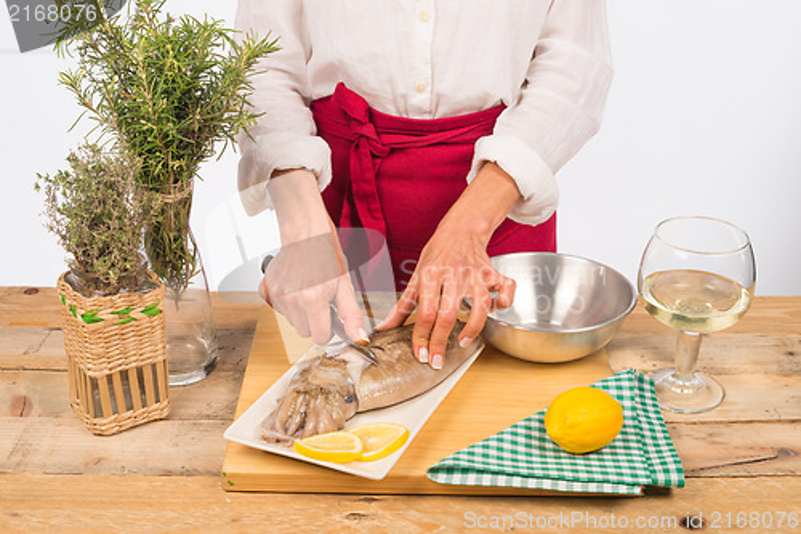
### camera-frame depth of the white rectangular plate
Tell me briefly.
Its depth is about 1149 millimetres.

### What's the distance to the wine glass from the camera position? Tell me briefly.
Roughly 1158 millimetres from the viewpoint.

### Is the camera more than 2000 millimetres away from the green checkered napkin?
No

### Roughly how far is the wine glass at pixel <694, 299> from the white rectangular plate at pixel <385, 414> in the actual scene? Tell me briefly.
My estimate is 300 millimetres.

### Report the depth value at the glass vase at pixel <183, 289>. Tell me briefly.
Maybe 1185 millimetres.

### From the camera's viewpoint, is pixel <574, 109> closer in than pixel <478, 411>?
No

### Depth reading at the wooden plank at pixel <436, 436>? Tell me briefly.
I'd estimate 1123 millimetres.

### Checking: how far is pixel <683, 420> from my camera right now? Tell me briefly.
The camera is 1159 millimetres from pixel <683, 420>.

